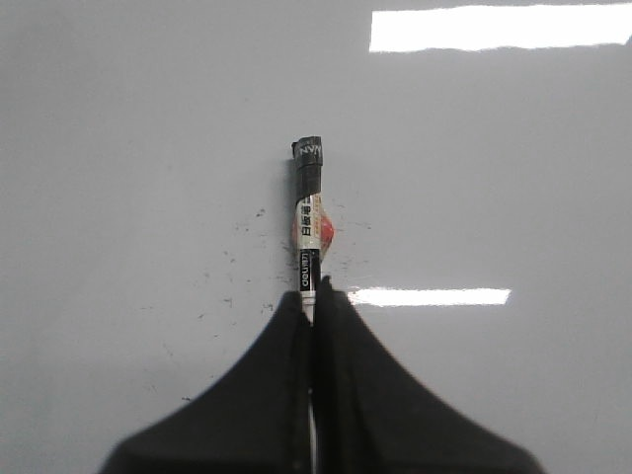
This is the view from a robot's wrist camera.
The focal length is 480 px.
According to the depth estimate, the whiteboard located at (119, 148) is 36.5cm from the camera.
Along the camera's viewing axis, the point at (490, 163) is 36.5cm out.
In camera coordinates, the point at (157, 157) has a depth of 36.4cm.
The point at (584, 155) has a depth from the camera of 36.6cm.
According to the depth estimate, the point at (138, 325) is 33.8cm from the camera.
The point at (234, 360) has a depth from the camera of 33.3cm.
